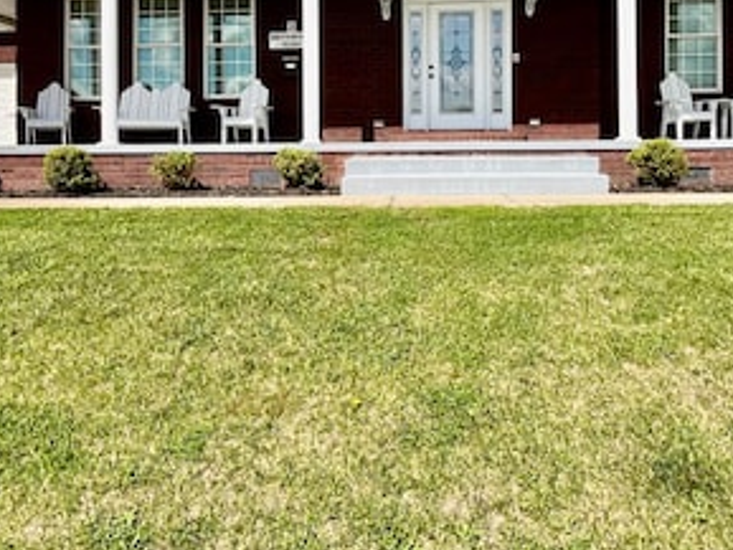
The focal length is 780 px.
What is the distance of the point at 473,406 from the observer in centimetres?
371

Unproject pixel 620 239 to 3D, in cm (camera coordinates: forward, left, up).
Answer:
(603, -194, 30)

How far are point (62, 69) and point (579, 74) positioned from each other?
29.9 ft

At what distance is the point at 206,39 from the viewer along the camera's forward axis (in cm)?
1331

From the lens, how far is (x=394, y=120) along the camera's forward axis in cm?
1271

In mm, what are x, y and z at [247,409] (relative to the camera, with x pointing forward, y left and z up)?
(3746, 547, -592)

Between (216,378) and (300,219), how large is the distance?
3.33 meters

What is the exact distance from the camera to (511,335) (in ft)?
14.3

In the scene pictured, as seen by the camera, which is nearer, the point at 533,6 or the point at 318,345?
the point at 318,345

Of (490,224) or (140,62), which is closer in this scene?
(490,224)

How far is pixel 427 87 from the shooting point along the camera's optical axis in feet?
41.5

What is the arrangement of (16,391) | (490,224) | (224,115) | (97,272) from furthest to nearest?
1. (224,115)
2. (490,224)
3. (97,272)
4. (16,391)

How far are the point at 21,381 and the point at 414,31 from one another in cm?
995

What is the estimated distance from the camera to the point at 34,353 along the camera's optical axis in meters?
4.30

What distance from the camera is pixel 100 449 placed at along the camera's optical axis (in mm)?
3477

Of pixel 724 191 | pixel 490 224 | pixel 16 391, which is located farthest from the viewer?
pixel 724 191

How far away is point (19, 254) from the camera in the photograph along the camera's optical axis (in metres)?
5.94

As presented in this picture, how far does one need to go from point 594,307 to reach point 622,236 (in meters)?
1.65

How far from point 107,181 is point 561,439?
327 inches

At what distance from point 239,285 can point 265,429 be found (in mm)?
1763

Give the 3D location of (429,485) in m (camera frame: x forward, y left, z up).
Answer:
(3.22, -0.25, -0.79)

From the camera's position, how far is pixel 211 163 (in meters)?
10.1

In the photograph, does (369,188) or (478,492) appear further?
(369,188)
